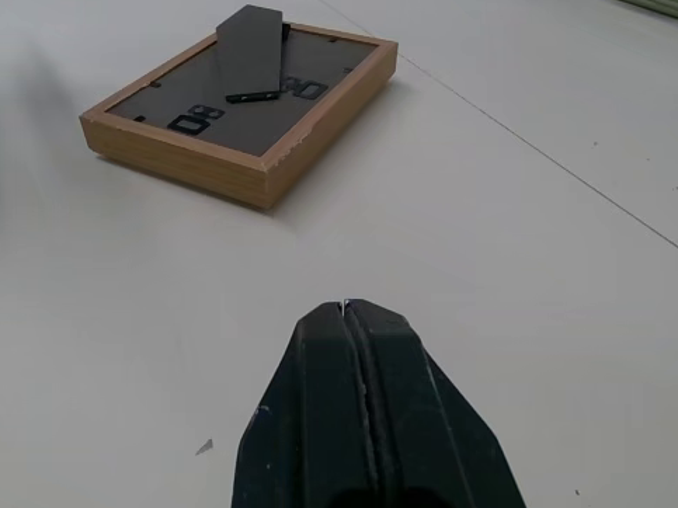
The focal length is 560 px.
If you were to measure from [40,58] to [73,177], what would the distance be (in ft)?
0.534

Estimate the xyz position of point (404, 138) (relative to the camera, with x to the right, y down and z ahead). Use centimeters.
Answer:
(3.8, -6.8, 33.1)

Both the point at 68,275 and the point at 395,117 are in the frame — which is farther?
the point at 395,117

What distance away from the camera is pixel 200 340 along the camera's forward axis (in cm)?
21.8

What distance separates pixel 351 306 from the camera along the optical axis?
0.296ft

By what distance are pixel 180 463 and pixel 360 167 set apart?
7.31 inches

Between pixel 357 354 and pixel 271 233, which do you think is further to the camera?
pixel 271 233

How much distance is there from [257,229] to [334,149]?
3.12 inches

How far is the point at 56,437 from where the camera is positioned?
18.4 centimetres

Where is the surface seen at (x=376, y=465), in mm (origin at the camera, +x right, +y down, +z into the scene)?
(4, 23, 60)

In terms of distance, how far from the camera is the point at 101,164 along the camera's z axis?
302 mm

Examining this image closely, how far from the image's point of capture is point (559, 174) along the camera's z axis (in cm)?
31.0

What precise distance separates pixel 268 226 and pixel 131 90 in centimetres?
12.2

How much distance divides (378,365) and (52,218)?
249mm

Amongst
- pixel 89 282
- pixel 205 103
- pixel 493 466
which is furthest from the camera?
pixel 205 103

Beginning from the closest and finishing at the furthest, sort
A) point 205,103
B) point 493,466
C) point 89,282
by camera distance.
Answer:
point 493,466, point 89,282, point 205,103

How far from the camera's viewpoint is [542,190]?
0.300 metres

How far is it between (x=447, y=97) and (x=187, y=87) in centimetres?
16.5

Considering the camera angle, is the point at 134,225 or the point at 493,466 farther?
the point at 134,225

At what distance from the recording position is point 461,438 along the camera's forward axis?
0.065 metres

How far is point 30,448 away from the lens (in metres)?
0.181

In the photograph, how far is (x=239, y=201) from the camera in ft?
0.931

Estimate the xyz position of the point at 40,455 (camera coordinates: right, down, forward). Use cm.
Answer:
(-10.3, 7.0, 17.9)
